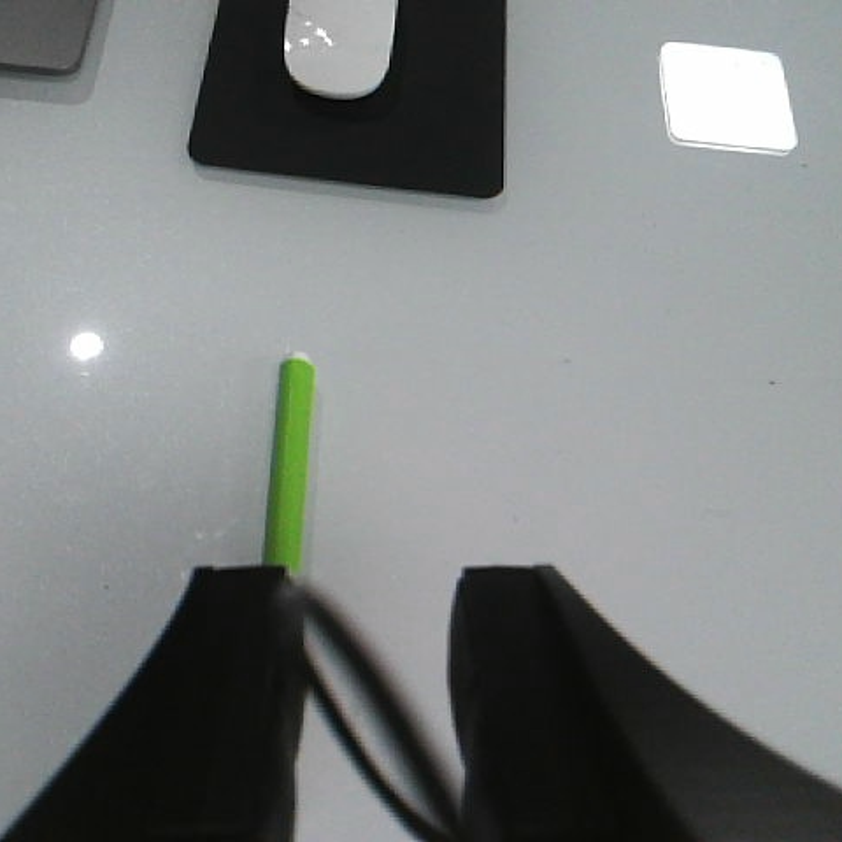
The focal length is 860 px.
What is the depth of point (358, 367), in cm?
39.8
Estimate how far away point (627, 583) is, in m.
0.36
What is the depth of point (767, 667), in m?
0.35
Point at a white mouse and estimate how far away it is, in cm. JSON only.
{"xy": [335, 39], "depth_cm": 45.9}
